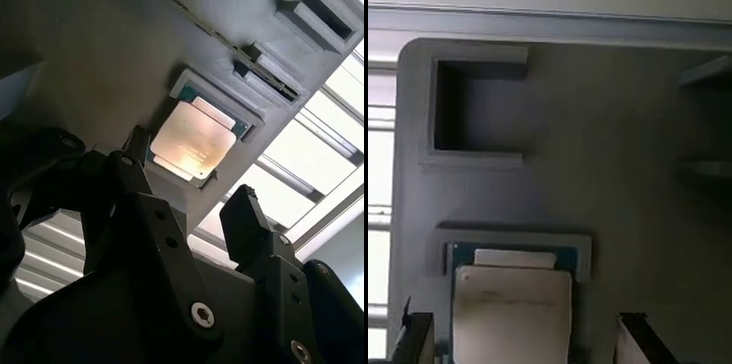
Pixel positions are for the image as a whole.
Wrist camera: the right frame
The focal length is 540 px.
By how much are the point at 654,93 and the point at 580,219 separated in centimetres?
5.5

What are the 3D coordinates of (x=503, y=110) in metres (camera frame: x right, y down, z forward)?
(-0.018, -0.027, 0.202)

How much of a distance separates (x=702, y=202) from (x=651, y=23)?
72 mm

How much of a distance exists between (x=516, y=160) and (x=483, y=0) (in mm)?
77

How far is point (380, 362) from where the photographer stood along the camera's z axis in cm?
11.4

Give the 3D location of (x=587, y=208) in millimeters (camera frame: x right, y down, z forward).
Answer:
(14, 10, 207)

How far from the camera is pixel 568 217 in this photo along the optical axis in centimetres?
20.7

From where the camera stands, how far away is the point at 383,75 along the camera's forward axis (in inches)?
7.98

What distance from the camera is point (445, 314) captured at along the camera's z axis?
0.663 ft

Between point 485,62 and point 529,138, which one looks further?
point 529,138

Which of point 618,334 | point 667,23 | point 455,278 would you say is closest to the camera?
point 618,334

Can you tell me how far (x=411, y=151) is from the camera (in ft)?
0.65

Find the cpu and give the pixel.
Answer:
(513, 320)

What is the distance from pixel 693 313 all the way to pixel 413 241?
0.11 metres

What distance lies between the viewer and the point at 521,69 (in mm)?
178

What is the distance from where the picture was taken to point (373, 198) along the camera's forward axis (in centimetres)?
20.5

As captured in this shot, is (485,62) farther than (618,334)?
Yes

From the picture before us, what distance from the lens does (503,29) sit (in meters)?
0.21
